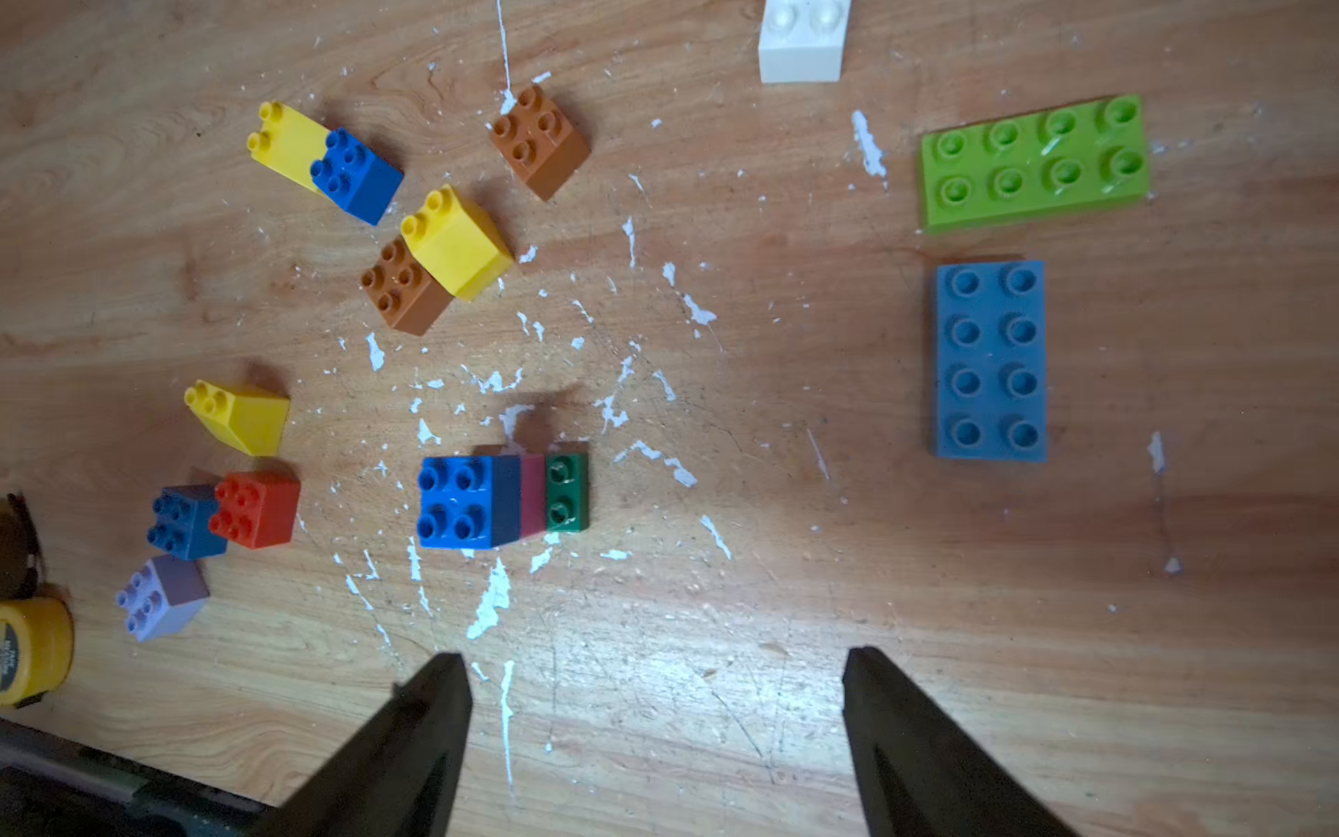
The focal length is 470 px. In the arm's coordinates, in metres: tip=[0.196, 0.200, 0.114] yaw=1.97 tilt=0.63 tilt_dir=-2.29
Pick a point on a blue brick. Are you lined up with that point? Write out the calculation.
Blue brick: at (455, 499)
Where the gripper would land if it went straight down: (733, 564)
Offset right in the image ≈ -0.096 m
Offset up in the image ≈ 0.025 m
Image right, in the arm's axes = (cos(yaw), sin(yaw)) = (cos(1.97), sin(1.97)) = (-0.389, 0.921)
Image up, in the arm's axes = (-sin(yaw), cos(yaw)) = (-0.921, -0.389)
Move = offset right × image right + offset up × image up = -0.096 × (-0.389, 0.921) + 0.025 × (-0.921, -0.389) = (0.014, -0.098) m
Target = tip + move = (0.196, 0.200) + (0.014, -0.098) = (0.210, 0.102) m
Length of the move = √(0.014² + (-0.098)²) = 0.099 m
Lined up (within 0.02 m)? 0.099 ≥ 0.02, so no
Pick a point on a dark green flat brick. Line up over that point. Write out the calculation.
Dark green flat brick: at (567, 493)
Where the gripper would land if it went straight down: (733, 564)
Offset right in the image ≈ -0.071 m
Offset up in the image ≈ 0.025 m
Image right, in the arm's axes = (cos(yaw), sin(yaw)) = (cos(1.97), sin(1.97)) = (-0.389, 0.921)
Image up, in the arm's axes = (-sin(yaw), cos(yaw)) = (-0.921, -0.389)
Move = offset right × image right + offset up × image up = -0.071 × (-0.389, 0.921) + 0.025 × (-0.921, -0.389) = (0.005, -0.075) m
Target = tip + move = (0.196, 0.200) + (0.005, -0.075) = (0.201, 0.125) m
Length of the move = √(0.005² + (-0.075)²) = 0.075 m
Lined up already (within 0.02 m)? 0.075 ≥ 0.02, so no
